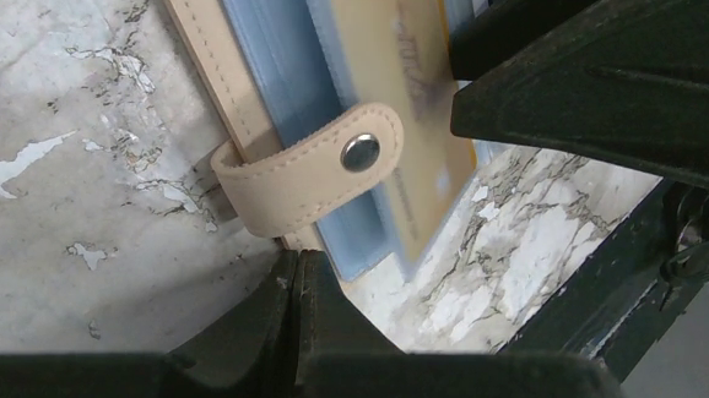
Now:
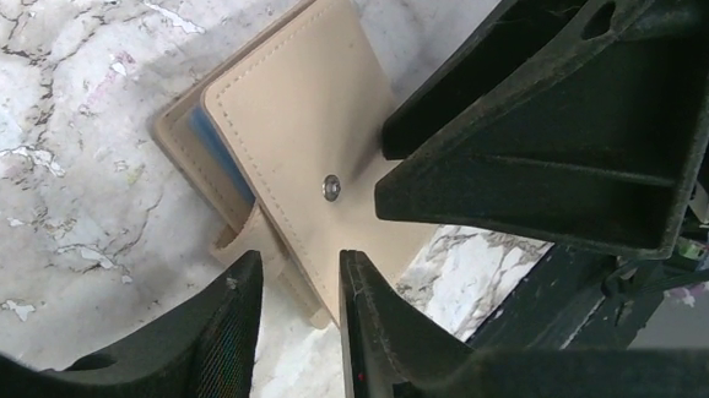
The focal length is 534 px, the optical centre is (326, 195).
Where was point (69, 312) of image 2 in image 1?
[144, 262]
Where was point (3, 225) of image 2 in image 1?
[76, 148]
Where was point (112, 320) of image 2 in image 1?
[190, 274]
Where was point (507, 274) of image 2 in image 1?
[577, 250]
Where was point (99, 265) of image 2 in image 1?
[183, 207]
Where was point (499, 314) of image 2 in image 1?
[563, 291]
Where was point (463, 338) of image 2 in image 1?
[528, 314]
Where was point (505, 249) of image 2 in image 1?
[580, 222]
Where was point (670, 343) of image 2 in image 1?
[699, 331]
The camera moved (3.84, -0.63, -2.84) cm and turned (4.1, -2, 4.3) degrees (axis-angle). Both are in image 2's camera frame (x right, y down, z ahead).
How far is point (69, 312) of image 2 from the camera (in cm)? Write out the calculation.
Match in image 1: (144, 262)
Lens distortion: small
With the camera's turn undone = (144, 262) rotated by (-4.1, 2, -4.3) degrees = (169, 313)
Parallax in x = 169 - 69 = 100 px
Pixels from centre = 169 - 326 = -157 px
Depth = (focal length · move right - pixels from centre · move ahead) / parallax = (534 · 3.84 - (-157) · (-2.84)) / 100 = (2050.56 - 445.88) / 100 = 1604.68 / 100 = 16.0 cm
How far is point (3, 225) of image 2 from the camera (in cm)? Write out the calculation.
Match in image 1: (76, 148)
Lens distortion: small
With the camera's turn undone = (76, 148) rotated by (-4.1, 2, -4.3) degrees = (98, 205)
Parallax in x = 98 - 3 = 95 px
Pixels from centre = 98 - 326 = -228 px
Depth = (focal length · move right - pixels from centre · move ahead) / parallax = (534 · 3.84 - (-228) · (-2.84)) / 95 = (2050.56 - 647.52) / 95 = 1403.04 / 95 = 14.8 cm
